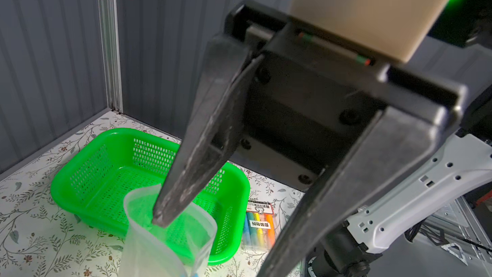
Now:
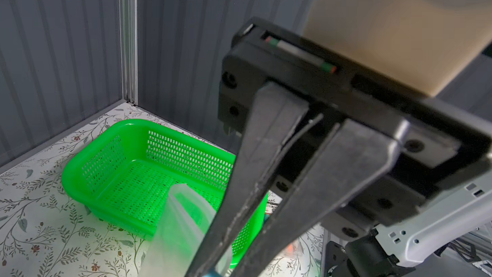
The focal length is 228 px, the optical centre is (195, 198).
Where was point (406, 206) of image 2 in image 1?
moved
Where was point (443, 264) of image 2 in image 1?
[415, 249]
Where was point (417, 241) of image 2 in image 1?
[382, 230]
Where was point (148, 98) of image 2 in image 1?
[133, 105]
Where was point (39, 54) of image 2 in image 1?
[22, 69]
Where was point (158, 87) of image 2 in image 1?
[142, 94]
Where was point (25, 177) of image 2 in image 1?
[14, 190]
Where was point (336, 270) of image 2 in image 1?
[315, 261]
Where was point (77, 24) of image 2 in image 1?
[59, 39]
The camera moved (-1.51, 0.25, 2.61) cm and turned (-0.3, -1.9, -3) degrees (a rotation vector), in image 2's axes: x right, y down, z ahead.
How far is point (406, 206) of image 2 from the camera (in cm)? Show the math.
In image 1: it moved, so can't triangulate
Estimated depth ≈ 9.5 cm
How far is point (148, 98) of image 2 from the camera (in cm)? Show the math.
In image 1: (133, 105)
Lens distortion: small, but non-square pixels can throw off triangulation
Estimated depth ≈ 81.1 cm
